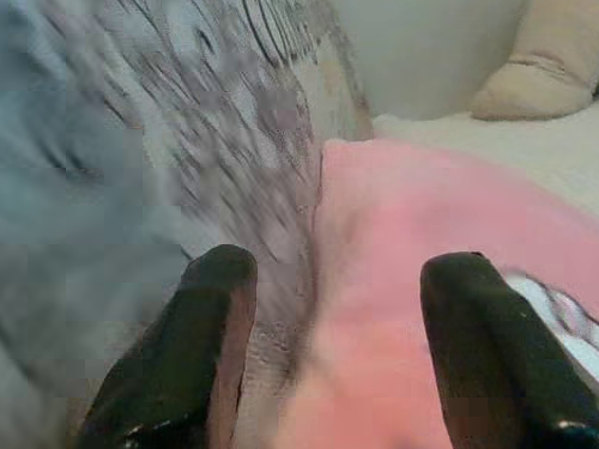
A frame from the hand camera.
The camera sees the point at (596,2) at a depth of 36 in.
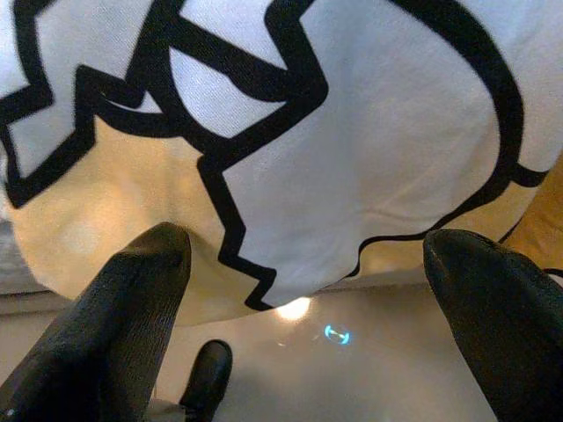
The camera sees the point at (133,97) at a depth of 3 in.
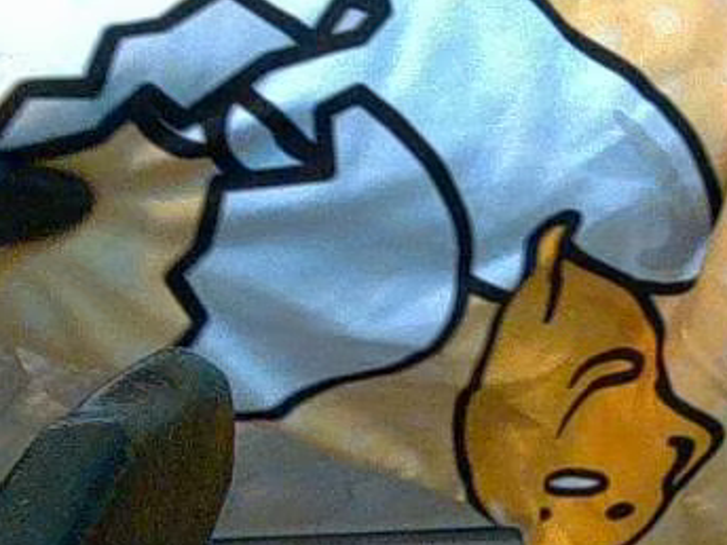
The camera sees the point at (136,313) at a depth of 12 in.
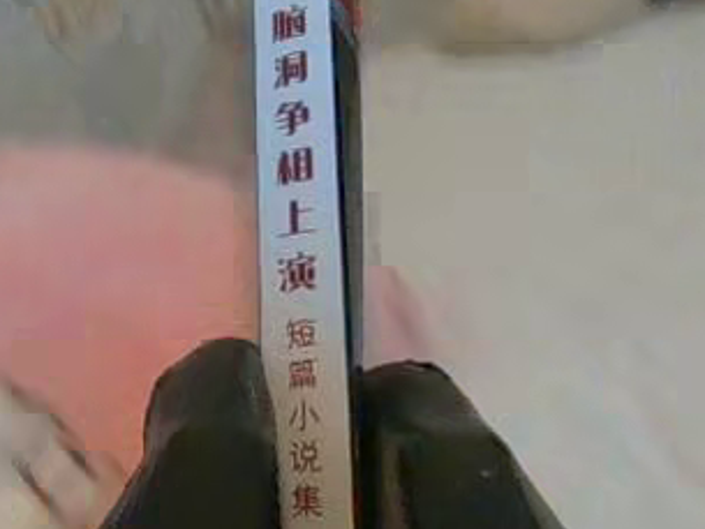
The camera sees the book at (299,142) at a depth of 4 in.
